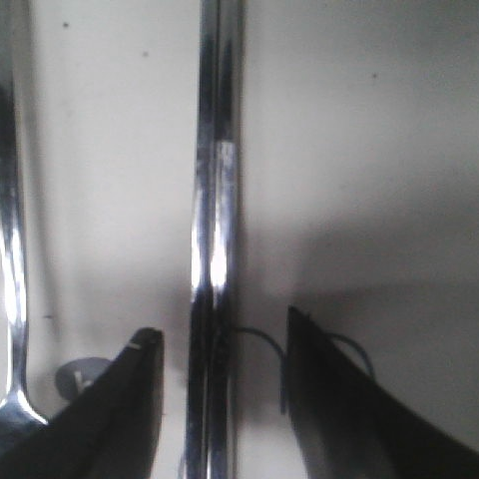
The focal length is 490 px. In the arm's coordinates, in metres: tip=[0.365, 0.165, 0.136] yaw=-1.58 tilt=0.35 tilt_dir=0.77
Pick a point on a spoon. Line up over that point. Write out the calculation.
Spoon: at (14, 419)
Spot straight below the gripper: (244, 341)
Offset right in the picture ~ -0.058 m
Offset up in the picture ~ -0.019 m
Picture right, in the arm's axes = (cos(yaw), sin(yaw)) = (cos(-1.58), sin(-1.58)) = (-0.009, -1.000)
Picture up, in the arm's axes = (-sin(yaw), cos(yaw)) = (1.000, -0.009)
Move = offset right * picture right + offset up * picture up = -0.058 * (-0.009, -1.000) + (-0.019) * (1.000, -0.009) = (-0.018, 0.058) m
New position = tip + move = (0.365, 0.165) + (-0.018, 0.058) = (0.347, 0.223) m
Distance to move = sqrt((-0.018)**2 + 0.058**2) = 0.061 m
Lined up before moving (within 0.02 m)? 0.061 >= 0.02, so no
